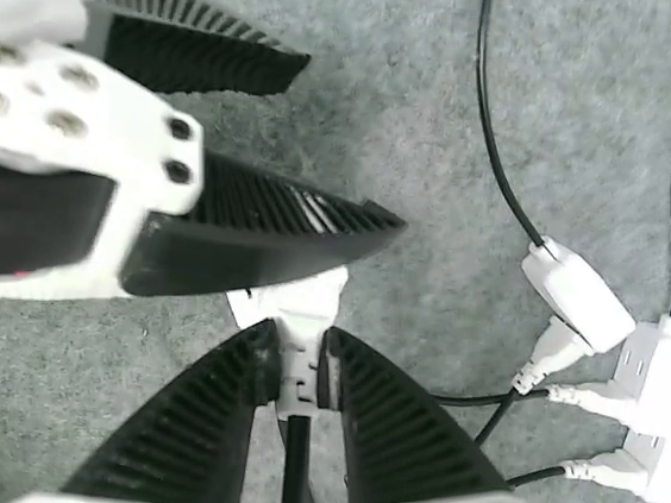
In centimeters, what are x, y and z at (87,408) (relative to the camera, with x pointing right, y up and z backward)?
(-11.0, -7.0, -23.9)

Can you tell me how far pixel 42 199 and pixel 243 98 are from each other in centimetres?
14.1

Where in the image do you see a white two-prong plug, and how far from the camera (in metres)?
(296, 368), 0.127 metres

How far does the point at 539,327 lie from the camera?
0.866 ft

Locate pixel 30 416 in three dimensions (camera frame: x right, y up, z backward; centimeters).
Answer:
(-13.4, -7.3, -23.6)

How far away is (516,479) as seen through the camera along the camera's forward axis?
28.0 centimetres

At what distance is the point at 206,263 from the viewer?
101mm

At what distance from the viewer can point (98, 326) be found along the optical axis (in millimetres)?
230

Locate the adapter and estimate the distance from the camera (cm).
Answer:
(663, 409), 25.3 cm

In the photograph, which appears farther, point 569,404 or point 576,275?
point 569,404

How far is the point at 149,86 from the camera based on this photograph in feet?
0.444

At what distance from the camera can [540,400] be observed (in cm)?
27.6

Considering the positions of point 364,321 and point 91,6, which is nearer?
point 91,6

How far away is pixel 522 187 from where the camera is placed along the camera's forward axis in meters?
0.243

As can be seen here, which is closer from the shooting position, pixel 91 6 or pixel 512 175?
pixel 91 6

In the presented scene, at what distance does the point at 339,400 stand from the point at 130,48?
93 mm

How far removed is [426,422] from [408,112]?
157 mm

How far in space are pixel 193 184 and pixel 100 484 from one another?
1.93 inches

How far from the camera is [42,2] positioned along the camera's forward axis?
84 mm
